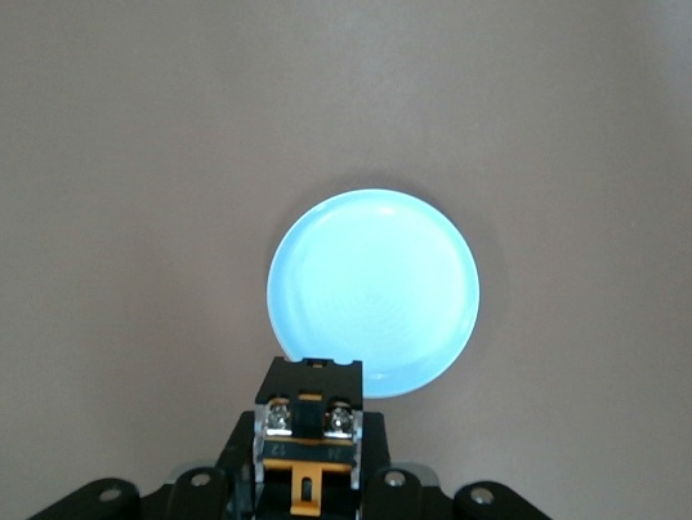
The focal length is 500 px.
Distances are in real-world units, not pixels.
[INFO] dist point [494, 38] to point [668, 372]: 340 mm
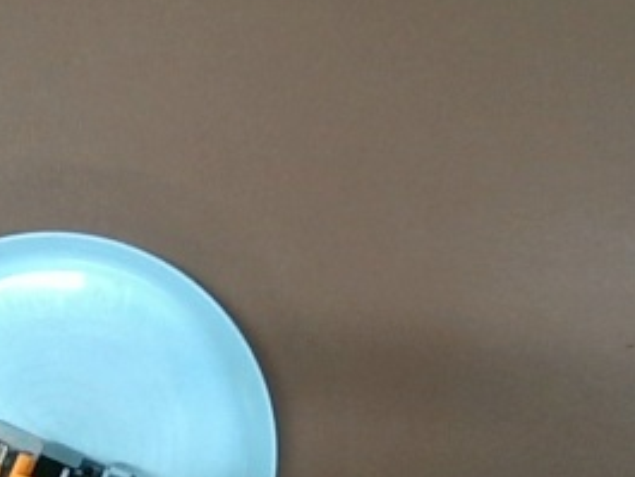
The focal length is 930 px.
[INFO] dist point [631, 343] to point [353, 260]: 131 mm
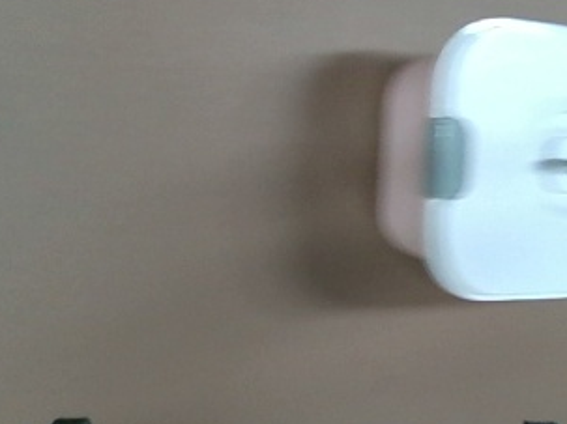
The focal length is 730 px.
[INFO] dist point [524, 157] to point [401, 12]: 212 mm
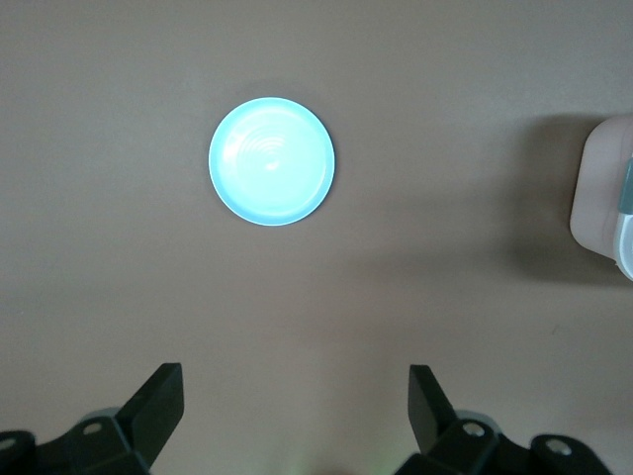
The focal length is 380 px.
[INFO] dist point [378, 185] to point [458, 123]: 149 mm
